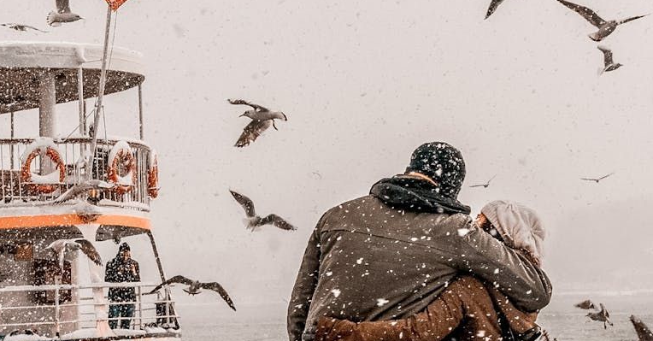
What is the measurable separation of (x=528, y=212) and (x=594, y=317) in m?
10.5

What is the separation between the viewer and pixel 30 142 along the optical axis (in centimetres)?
1817

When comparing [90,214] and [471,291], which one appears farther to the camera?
[90,214]

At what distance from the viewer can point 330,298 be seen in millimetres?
5213

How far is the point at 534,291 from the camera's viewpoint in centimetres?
516

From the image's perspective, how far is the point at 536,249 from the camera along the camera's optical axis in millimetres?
5325

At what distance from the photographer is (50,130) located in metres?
19.5

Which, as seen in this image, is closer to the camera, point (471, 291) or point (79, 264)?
point (471, 291)

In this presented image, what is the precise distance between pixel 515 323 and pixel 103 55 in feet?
45.3

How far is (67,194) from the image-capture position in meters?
17.8

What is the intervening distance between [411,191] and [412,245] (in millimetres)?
212

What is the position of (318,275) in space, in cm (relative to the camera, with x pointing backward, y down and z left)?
(-542, 41, 3)

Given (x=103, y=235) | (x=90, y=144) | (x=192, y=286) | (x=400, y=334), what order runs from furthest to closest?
1. (x=103, y=235)
2. (x=90, y=144)
3. (x=192, y=286)
4. (x=400, y=334)

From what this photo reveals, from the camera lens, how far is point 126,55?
19.5 m

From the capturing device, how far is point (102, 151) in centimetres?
1895

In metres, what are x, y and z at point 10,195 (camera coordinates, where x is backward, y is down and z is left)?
(-18.73, 0.33, 4.24)

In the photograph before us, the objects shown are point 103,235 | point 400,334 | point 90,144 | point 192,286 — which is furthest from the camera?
point 103,235

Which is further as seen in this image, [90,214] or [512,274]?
[90,214]

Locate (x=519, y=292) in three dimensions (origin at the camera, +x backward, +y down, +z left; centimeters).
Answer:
(-514, 45, -71)

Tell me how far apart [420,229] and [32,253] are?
588 inches

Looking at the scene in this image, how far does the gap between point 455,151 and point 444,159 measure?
84 mm

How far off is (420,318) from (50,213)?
1361 centimetres

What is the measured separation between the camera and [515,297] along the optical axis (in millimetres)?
5164
